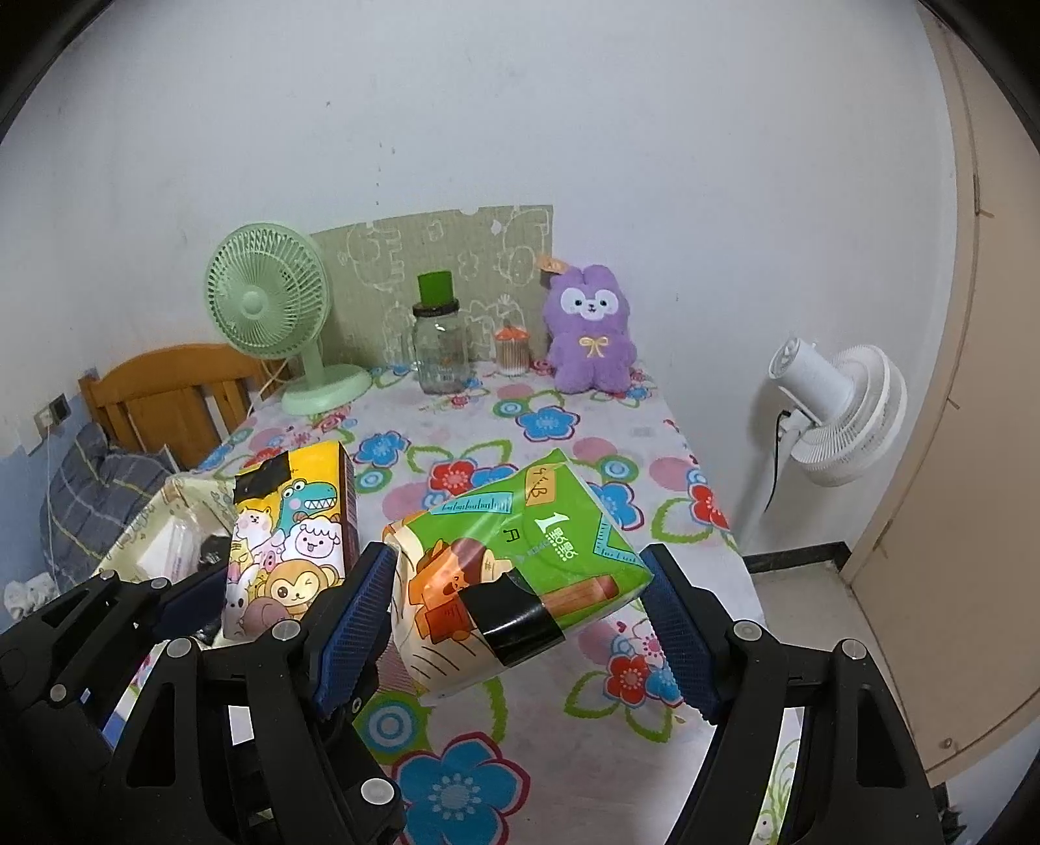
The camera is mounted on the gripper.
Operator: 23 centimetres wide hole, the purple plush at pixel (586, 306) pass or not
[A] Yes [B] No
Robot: [A]
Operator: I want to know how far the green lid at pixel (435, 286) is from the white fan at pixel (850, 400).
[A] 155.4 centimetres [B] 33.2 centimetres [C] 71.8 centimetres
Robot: [C]
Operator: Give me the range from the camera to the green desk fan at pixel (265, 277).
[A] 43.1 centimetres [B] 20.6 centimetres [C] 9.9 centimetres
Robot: [A]
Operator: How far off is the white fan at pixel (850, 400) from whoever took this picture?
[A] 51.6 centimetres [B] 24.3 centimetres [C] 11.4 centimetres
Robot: [A]
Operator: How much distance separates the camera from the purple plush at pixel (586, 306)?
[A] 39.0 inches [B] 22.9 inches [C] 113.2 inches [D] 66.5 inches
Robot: [B]
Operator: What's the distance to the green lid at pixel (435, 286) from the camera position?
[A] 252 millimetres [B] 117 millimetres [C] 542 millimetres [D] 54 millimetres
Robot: [C]
